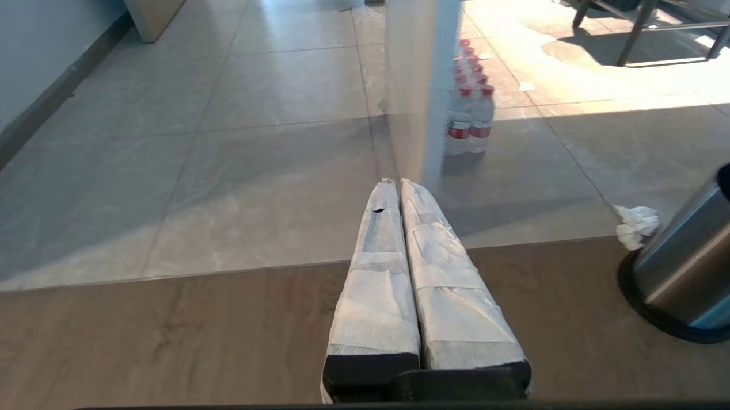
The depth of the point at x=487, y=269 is 0.89 m.
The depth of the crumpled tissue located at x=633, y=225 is 0.93 m.
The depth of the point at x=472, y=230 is 0.98 m.
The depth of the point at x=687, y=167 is 1.11 m.
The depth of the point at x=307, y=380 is 0.72 m.
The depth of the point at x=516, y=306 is 0.82 m.
